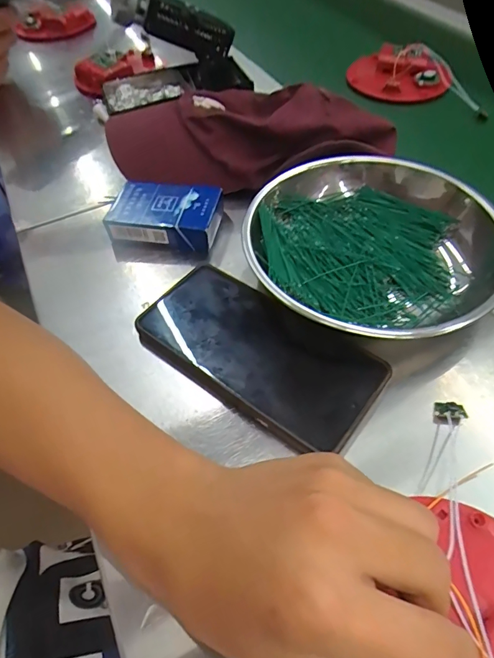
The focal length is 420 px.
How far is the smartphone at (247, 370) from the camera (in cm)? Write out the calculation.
Opposite edges: (165, 293), (361, 423)
Real span parallel to the image plane ≈ 15.8 cm
Span in the image = √((361 − 165)² + (423 − 293)²) = 235 px
Distance = focal length × real span / span in the image = 420 × 15.8 / 235 = 28.2 cm
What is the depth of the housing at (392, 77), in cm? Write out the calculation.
Opposite edges: (346, 73), (451, 75)
Real span parallel to the image plane ≈ 13.1 cm
Span in the image = √((451 − 346)² + (75 − 73)²) = 105 px
Distance = focal length × real span / span in the image = 420 × 13.1 / 105 = 52.4 cm
